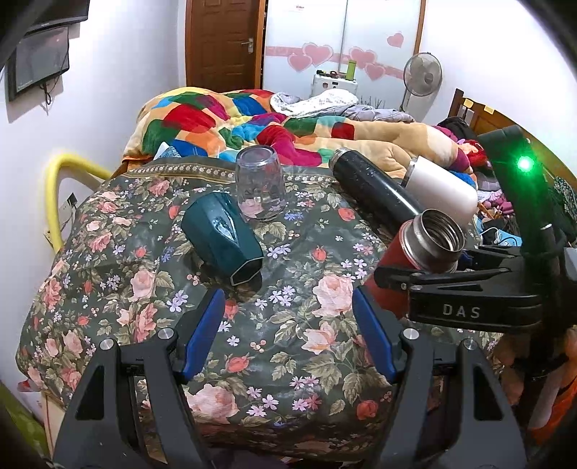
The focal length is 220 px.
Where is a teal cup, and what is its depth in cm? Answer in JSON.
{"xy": [224, 238], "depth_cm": 20.5}
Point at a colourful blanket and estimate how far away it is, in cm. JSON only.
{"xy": [252, 123], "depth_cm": 75.2}
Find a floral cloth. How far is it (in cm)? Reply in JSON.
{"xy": [289, 325], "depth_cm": 20.7}
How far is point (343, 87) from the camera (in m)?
1.469
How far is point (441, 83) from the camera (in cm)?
124.1
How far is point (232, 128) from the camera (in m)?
0.726
